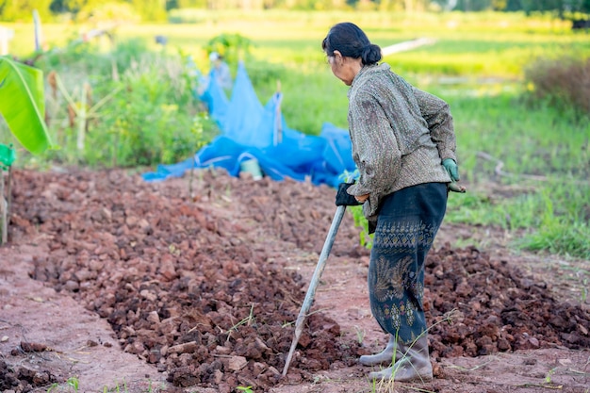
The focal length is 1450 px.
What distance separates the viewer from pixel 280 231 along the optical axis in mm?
10953

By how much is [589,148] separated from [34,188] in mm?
5958

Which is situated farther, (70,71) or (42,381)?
(70,71)

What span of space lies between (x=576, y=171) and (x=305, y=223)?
15.8 ft

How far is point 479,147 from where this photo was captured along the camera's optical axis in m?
17.4

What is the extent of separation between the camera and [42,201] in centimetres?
1144

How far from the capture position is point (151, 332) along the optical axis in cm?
716

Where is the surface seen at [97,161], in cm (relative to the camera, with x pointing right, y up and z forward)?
(-208, 37, 1526)

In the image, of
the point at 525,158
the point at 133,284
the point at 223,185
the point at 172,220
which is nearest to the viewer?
the point at 133,284

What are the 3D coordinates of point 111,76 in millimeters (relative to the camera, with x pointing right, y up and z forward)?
(-2553, 1667, 20172)

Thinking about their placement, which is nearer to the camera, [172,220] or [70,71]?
[172,220]

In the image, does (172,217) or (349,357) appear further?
(172,217)

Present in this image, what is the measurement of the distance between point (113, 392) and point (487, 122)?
14666mm

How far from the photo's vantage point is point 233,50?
22.0m

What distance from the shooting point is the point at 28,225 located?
1048cm

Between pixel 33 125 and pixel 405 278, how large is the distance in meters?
2.88

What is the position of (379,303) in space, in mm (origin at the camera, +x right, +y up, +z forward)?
(349, -445, 5992)

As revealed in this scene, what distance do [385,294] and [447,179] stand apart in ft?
1.76

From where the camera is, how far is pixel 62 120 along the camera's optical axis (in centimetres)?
1658

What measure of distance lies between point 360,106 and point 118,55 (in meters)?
18.8

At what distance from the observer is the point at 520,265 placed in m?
9.70

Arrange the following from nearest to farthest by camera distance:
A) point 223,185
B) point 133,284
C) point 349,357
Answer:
point 349,357, point 133,284, point 223,185

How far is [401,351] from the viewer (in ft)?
20.2
